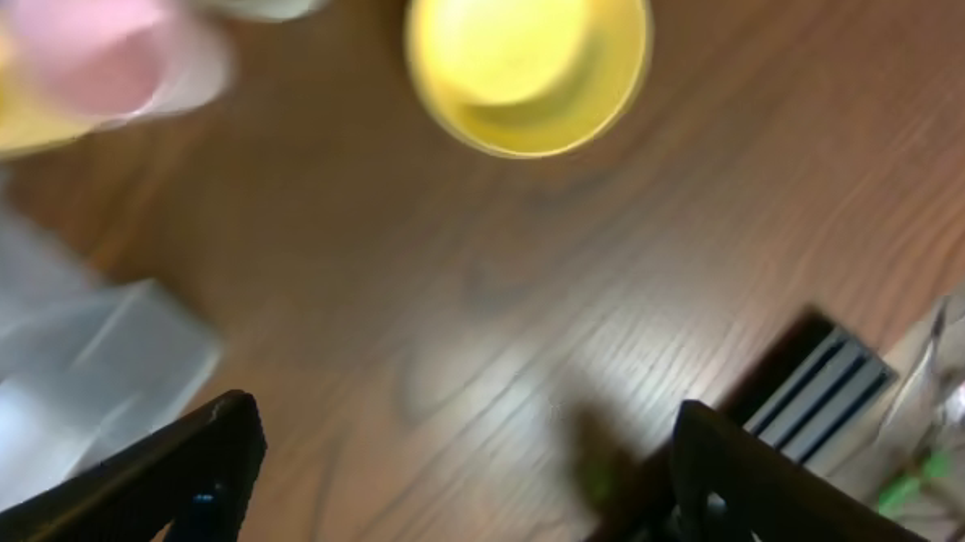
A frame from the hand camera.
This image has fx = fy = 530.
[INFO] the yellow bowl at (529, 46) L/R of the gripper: right
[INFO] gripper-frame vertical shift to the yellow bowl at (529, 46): 5.1 centimetres up
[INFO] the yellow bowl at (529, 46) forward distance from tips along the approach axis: 25.6 centimetres
